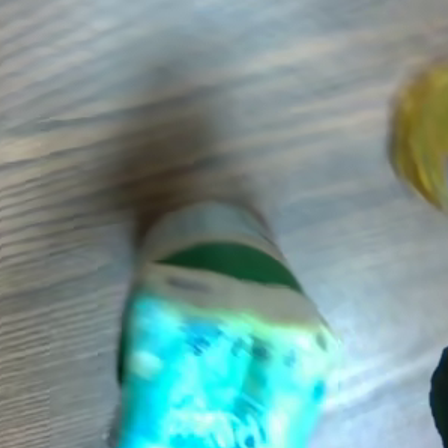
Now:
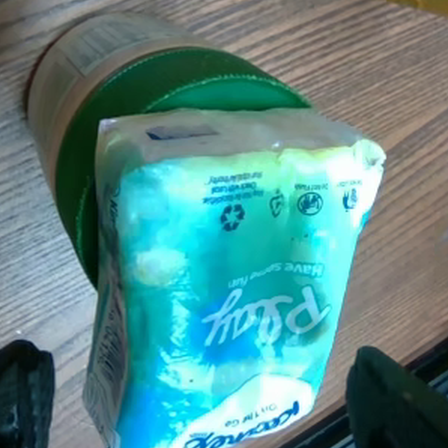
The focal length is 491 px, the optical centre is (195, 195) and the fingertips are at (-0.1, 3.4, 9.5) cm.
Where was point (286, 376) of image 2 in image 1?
out of view
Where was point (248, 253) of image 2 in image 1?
[210, 375]
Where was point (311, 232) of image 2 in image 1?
[258, 374]
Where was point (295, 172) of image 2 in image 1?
[252, 329]
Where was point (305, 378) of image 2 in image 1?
out of view
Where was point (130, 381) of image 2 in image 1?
[117, 447]
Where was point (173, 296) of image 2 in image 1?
[152, 389]
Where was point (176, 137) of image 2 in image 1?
[184, 286]
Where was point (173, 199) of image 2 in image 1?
[161, 322]
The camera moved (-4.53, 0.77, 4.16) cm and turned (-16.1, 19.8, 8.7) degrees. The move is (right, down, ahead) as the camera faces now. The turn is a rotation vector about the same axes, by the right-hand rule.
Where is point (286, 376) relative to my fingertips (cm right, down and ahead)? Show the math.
In image 1: out of view, so can't triangulate
Depth by eye: about 9.8 cm
Right of the camera = (x - centre x) * depth / focal length = (286 - 195) * 9.8 / 491 = 1.8 cm
Down from the camera = (y - centre y) * depth / focal length = (376 - 195) * 9.8 / 491 = 3.6 cm
Offset = (right, down, depth) - fingertips = (1.8, 3.6, 9.8) - (-0.1, 3.4, 9.5) = (1.9, 0.2, 0.3) cm
Between the fingers? yes
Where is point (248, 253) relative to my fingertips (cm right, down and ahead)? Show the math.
In image 1: (210, 375)
Lens distortion: small
Corrected for the turn = (210, 375) rotated by (16.1, -19.8, -8.7) degrees = (56, 242)
Shift in x = 56 - 248 = -192 px
Pixels from centre = 56 - 195 = -139 px
Depth = (focal length * move right - pixels from centre * move ahead) / shift = (491 * (-4.53) - (-139) * 4.16) / (-192) = (-2224.23 - (-578.24)) / (-192) = -1645.99 / (-192) = 8.6 cm
Right of the camera = (x - centre x) * depth / focal length = (248 - 195) * 8.6 / 491 = 0.9 cm
Down from the camera = (y - centre y) * depth / focal length = (253 - 195) * 8.6 / 491 = 1.0 cm
Offset = (right, down, depth) - fingertips = (0.9, 1.0, 8.6) - (-0.1, 3.4, 9.5) = (1.0, -2.4, -0.9) cm
Between the fingers? no
